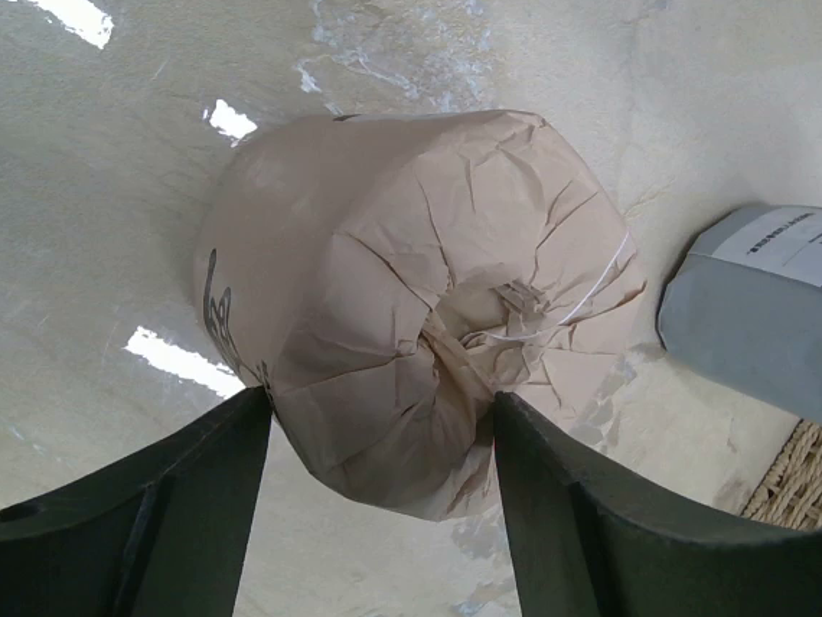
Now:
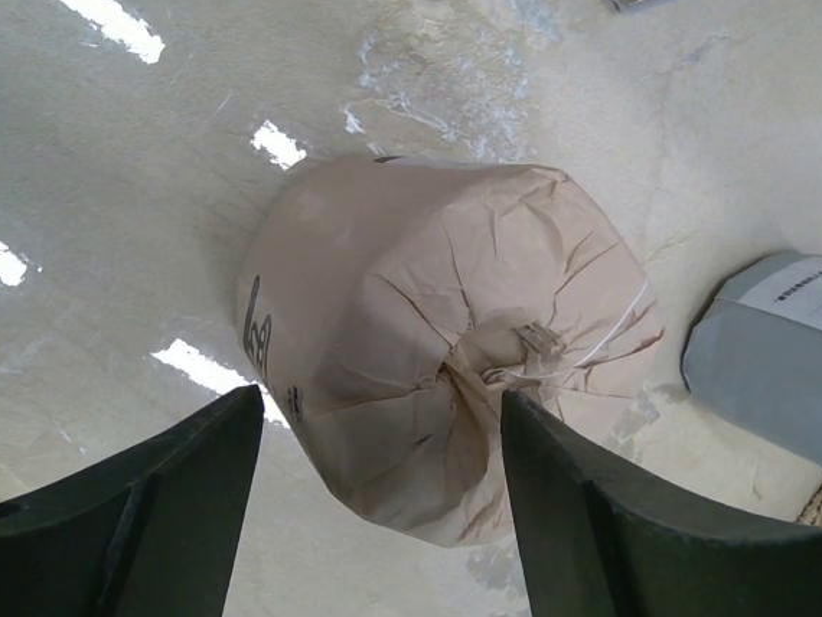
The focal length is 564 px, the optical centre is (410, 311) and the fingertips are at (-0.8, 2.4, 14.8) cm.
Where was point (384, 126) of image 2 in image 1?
[342, 84]
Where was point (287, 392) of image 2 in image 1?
[256, 369]
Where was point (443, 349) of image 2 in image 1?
[423, 312]
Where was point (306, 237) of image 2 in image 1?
[263, 202]
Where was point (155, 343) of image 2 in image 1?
[107, 328]
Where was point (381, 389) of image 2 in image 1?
[358, 359]
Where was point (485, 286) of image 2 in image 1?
[464, 241]
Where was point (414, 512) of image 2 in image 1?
[398, 488]
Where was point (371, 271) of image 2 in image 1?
[340, 231]
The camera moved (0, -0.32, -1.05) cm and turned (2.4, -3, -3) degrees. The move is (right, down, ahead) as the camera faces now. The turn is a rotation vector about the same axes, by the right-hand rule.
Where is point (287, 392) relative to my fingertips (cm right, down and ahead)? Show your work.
Same point in image 1: (256, 369)
Lens distortion: small
Corrected for the turn = (256, 369) rotated by (-2.4, 3, 3) degrees = (283, 385)
Shift in y = 385 - 392 = -7 px, too small to triangulate
Depth ≈ 14.4 cm
Right of the camera = (x - centre x) × depth / focal length = (287 - 410) × 14.4 / 564 = -3.1 cm
Down from the camera = (y - centre y) × depth / focal length = (392 - 311) × 14.4 / 564 = 2.1 cm
From the fingertips = (right, down, depth) - fingertips = (-3.1, 2.1, 14.4) - (-0.8, 2.4, 14.8) = (-2.3, -0.3, -0.4) cm
Between the fingers? maybe
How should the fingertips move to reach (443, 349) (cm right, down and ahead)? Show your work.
Same point in image 1: (423, 312)
Lens distortion: small
Corrected for the turn = (423, 312) rotated by (-2.4, 3, 3) degrees = (452, 337)
Shift in y = 337 - 349 = -12 px
Pixels from centre = 337 - 311 = 26 px
Depth = (focal length × move down - pixels from centre × move ahead) / shift = (564 × (-0.32) - 26 × (-1.05)) / (-12) = (-180.48 - (-27.3)) / (-12) = -153.18 / (-12) = 12.8 cm
Right of the camera = (x - centre x) × depth / focal length = (443 - 410) × 12.8 / 564 = 0.7 cm
Down from the camera = (y - centre y) × depth / focal length = (349 - 311) × 12.8 / 564 = 0.9 cm
From the fingertips = (right, down, depth) - fingertips = (0.7, 0.9, 12.8) - (-0.8, 2.4, 14.8) = (1.5, -1.5, -2.0) cm
Between the fingers? no
